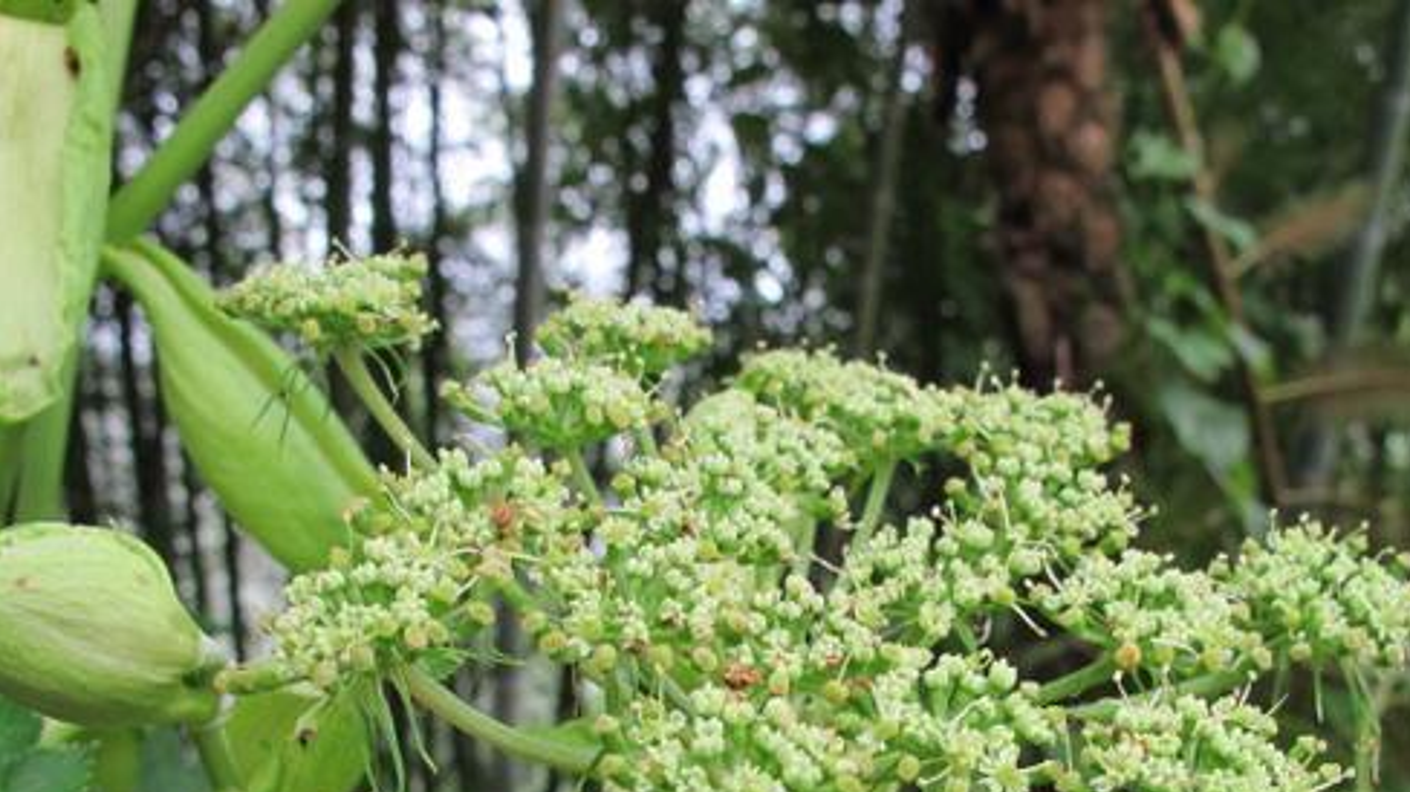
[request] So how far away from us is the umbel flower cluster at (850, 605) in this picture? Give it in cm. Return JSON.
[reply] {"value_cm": 36.9}
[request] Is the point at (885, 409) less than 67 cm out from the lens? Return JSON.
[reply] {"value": true}
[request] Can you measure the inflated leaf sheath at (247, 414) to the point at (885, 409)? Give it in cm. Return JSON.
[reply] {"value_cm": 9.3}
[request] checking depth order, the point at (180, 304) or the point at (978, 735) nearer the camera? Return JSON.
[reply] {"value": "point at (978, 735)"}
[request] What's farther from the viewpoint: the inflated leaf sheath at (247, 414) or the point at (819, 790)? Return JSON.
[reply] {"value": "inflated leaf sheath at (247, 414)"}
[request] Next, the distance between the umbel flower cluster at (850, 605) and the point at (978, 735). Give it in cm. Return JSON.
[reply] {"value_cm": 2.7}
